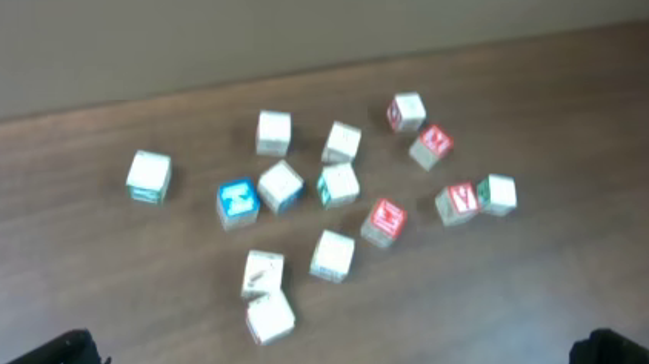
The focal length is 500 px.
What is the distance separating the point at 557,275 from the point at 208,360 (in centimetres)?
36.5

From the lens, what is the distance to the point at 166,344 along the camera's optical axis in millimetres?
410

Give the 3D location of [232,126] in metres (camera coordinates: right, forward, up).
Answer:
(-0.094, 0.519, 0.057)

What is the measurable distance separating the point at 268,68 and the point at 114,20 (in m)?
0.17

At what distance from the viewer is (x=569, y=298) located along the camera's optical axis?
51.4 cm

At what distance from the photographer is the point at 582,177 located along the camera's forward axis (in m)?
0.60

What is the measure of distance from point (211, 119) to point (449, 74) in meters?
0.30

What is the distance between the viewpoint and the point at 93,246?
0.43 m

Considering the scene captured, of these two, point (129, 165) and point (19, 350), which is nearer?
point (19, 350)

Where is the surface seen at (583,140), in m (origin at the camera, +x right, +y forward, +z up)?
(0.333, 0.627, 0.053)

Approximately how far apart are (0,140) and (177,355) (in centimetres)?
25.3

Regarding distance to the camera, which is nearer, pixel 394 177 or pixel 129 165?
pixel 129 165

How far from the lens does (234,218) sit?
453 mm

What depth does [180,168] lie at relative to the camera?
0.48m

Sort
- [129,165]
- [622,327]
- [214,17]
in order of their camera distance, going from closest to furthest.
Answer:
[214,17]
[129,165]
[622,327]

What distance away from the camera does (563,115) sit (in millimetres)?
639

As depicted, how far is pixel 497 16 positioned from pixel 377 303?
0.40 m

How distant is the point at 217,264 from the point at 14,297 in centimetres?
15.9

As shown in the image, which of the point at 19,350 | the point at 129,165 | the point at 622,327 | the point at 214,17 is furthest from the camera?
the point at 622,327

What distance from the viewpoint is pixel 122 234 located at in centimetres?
44.4

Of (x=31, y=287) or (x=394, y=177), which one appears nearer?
(x=31, y=287)

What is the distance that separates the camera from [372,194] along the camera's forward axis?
0.52m

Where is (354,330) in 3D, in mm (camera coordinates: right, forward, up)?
(27, 449, -134)
